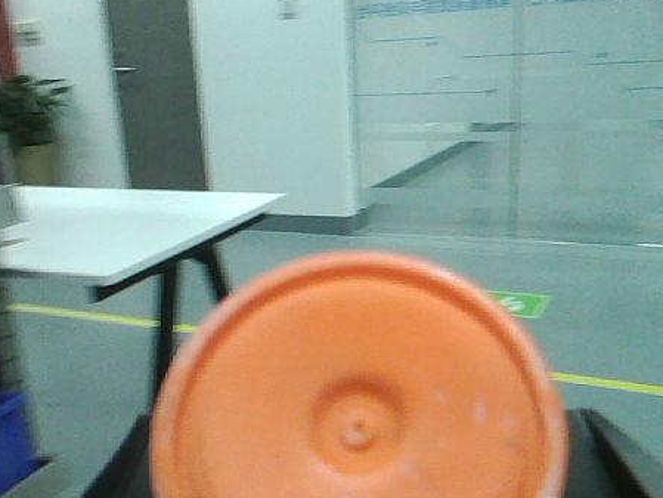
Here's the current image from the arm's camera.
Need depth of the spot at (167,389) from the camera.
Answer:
85 millimetres.
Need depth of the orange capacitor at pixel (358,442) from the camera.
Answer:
82 millimetres.
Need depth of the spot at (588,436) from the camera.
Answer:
93 millimetres.
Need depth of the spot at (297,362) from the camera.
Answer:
86 millimetres.
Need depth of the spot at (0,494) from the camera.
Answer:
1051 millimetres.
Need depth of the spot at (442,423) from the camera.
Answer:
81 millimetres.
